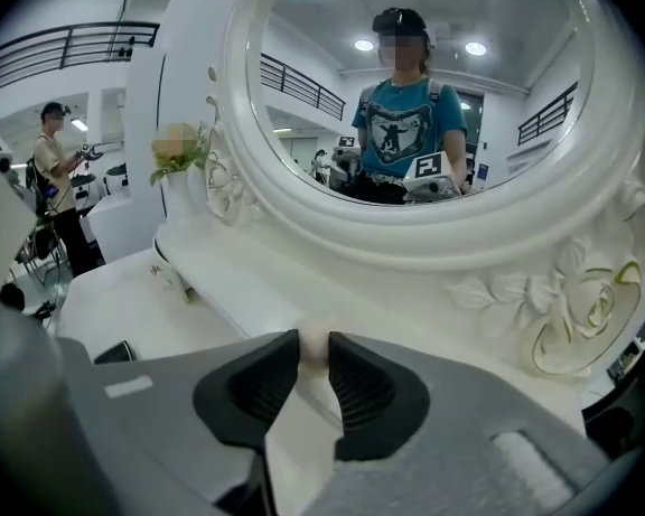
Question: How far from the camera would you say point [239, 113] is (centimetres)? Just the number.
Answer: 18.6

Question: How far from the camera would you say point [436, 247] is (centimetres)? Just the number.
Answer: 11.5

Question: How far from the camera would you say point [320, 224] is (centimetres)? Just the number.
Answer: 16.7

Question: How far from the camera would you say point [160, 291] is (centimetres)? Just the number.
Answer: 24.4

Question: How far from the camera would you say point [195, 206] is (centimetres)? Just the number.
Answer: 36.7

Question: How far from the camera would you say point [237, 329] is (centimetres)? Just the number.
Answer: 13.5

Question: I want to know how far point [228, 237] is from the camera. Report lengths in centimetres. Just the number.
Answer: 28.1

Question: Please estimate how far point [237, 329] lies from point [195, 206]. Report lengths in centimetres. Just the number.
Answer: 40.1

